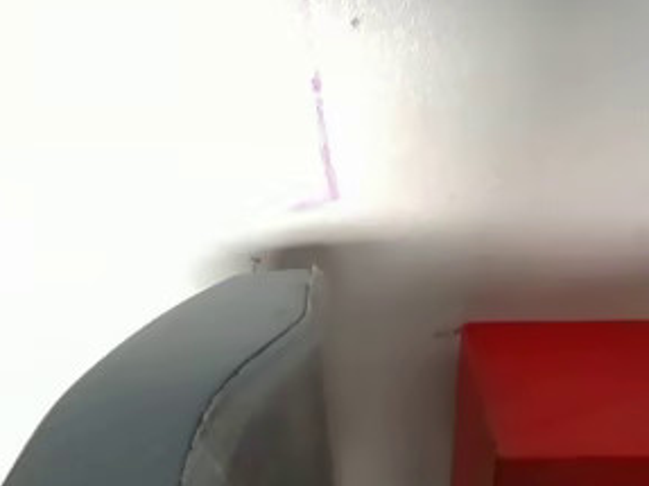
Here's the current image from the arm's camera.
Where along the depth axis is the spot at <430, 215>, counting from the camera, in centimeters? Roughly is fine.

I'd estimate 14 centimeters.

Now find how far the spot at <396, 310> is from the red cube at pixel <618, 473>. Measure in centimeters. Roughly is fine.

Around 5 centimeters.

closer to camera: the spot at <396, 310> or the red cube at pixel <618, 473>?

The red cube at pixel <618, 473> is closest.

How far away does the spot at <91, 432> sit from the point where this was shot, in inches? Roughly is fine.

Around 4 inches.

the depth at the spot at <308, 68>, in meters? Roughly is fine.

Close to 0.14 meters.

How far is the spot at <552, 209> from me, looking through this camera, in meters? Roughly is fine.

Somewhere near 0.14 meters.

